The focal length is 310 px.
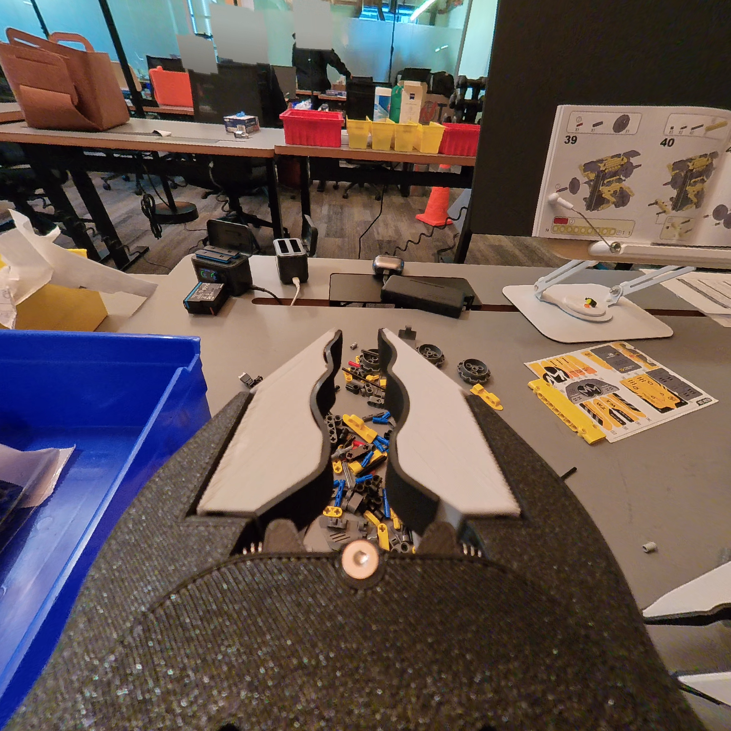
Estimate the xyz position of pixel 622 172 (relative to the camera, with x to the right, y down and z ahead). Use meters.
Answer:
(0.277, -0.208, 0.331)

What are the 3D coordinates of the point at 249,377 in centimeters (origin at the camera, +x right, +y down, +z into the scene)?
(-12.7, 1.4, 33.6)

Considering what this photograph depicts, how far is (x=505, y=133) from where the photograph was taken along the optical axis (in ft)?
1.06

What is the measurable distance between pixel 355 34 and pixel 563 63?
5.87 meters

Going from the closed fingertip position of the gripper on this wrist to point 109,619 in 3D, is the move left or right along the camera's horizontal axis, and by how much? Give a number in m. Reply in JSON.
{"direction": "left", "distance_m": 0.040}

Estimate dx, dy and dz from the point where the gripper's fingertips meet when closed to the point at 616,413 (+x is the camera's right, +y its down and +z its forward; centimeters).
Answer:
(28.6, 6.9, 19.6)

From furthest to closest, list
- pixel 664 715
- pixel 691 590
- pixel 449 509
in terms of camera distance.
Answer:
1. pixel 691 590
2. pixel 449 509
3. pixel 664 715

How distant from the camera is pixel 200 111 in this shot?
6.754 ft

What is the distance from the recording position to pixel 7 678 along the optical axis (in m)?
0.10

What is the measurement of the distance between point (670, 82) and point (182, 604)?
528mm

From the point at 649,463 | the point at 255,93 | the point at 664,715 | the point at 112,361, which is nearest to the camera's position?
the point at 664,715

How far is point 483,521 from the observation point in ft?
0.20

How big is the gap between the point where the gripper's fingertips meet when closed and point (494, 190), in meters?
0.30

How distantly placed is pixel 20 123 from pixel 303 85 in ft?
11.86

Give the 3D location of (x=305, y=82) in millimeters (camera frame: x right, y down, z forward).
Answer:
(-774, -3625, 3933)

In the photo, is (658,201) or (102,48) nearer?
(658,201)

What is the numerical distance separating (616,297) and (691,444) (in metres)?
0.30

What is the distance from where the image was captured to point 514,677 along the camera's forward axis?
0.132ft

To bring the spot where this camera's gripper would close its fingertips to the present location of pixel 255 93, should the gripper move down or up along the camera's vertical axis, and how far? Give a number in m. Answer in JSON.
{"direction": "up", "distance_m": 1.745}

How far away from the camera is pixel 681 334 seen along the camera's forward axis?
483 mm

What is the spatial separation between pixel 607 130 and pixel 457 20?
6499 millimetres

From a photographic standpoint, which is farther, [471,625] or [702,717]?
[702,717]

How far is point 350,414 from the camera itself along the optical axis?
12.73 inches

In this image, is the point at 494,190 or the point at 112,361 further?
the point at 494,190

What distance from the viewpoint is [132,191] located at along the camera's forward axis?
324.9 centimetres

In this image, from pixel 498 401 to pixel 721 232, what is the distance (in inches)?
12.52

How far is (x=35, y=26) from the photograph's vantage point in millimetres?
3652
